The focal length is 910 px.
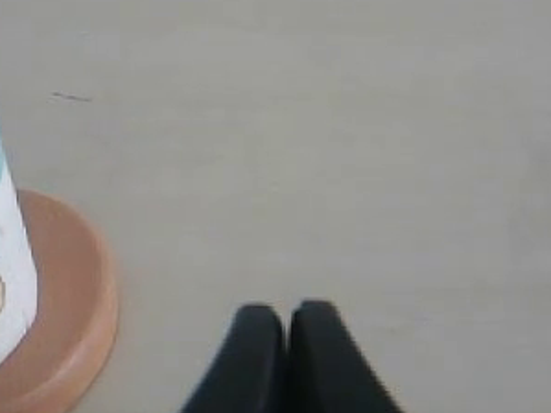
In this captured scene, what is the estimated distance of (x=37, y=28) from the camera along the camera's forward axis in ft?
1.735

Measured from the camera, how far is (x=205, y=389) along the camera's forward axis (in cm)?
9.4

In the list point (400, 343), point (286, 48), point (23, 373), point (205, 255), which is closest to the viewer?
point (23, 373)

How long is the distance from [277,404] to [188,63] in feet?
1.369

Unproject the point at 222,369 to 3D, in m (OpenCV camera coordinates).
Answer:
(-0.006, 0.017, 0.099)

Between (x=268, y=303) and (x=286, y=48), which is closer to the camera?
(x=268, y=303)

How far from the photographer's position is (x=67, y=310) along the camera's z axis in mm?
334

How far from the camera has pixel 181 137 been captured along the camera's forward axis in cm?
44.3

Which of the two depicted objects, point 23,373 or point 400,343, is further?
point 400,343

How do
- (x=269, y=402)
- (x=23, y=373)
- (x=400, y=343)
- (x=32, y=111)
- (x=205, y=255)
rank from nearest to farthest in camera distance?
(x=269, y=402) → (x=23, y=373) → (x=400, y=343) → (x=205, y=255) → (x=32, y=111)

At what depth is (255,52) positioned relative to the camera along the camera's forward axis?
1.651ft

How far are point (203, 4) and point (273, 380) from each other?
47.5cm

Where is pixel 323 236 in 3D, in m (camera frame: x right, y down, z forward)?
(0.020, 0.013, 0.387)

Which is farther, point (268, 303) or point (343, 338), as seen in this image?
point (268, 303)

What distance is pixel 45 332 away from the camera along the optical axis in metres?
0.326

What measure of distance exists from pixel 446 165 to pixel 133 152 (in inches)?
5.85

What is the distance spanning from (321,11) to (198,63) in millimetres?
91

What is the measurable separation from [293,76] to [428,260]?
0.153 meters

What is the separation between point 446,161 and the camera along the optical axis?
0.424 m

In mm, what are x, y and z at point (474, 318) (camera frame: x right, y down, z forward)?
(76, 42, 351)

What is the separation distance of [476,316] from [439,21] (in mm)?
231

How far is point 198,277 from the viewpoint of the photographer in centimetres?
37.1

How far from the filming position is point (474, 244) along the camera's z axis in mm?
381
